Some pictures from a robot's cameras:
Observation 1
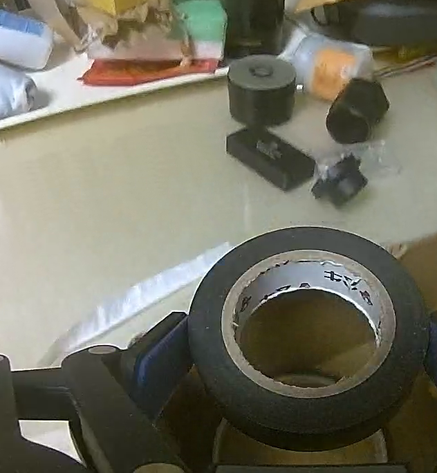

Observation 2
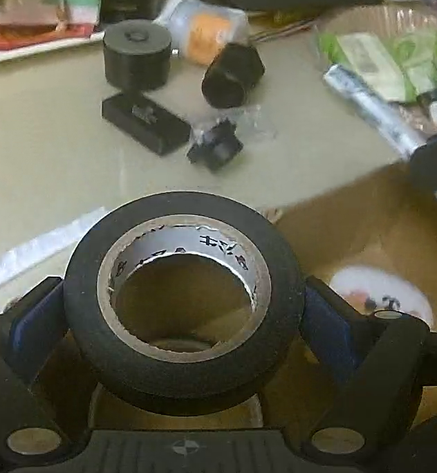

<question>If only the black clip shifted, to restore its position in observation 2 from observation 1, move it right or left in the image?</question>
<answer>left</answer>
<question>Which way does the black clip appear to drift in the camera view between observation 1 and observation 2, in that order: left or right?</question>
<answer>left</answer>
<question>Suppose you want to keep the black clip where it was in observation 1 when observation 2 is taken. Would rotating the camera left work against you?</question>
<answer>no</answer>
